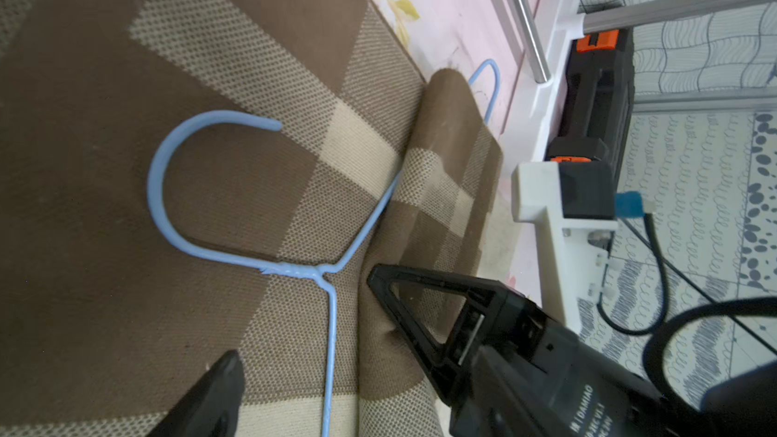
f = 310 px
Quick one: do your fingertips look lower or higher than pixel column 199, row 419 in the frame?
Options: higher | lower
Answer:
higher
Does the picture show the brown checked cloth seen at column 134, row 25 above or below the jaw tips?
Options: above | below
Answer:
above
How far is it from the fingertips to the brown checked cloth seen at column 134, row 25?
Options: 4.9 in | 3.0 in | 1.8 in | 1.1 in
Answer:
4.9 in
